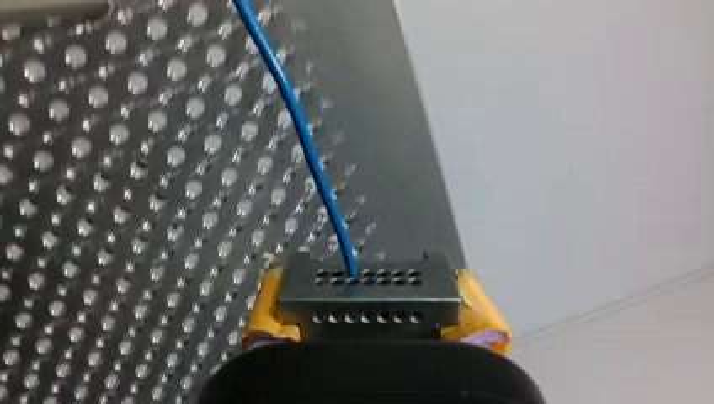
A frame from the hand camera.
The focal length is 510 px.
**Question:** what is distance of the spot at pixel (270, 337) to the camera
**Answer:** 0.112 meters

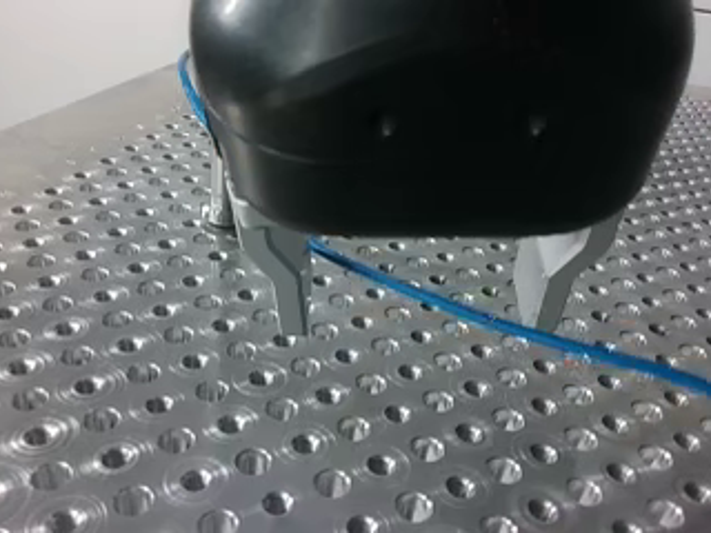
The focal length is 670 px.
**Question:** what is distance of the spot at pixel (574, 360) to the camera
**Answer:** 0.218 meters

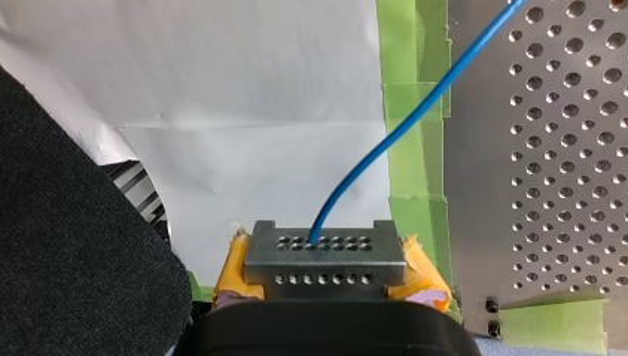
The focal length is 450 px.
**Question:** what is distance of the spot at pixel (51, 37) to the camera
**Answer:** 0.389 meters

